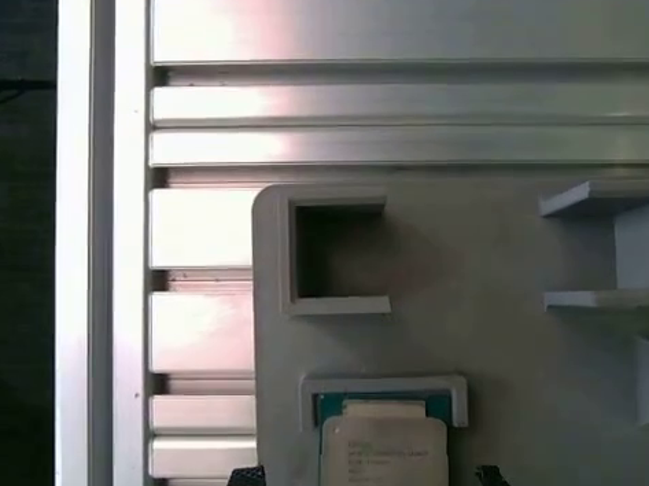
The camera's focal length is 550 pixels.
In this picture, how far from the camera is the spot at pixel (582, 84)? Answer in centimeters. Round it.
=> 21 cm.
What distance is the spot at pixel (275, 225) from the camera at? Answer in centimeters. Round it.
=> 20 cm.
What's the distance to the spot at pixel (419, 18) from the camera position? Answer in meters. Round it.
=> 0.22 m.
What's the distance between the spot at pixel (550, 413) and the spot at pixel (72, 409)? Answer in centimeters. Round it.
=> 18 cm.
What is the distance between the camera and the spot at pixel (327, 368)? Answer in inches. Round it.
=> 8 in.
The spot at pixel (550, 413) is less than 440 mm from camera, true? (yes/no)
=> Yes.
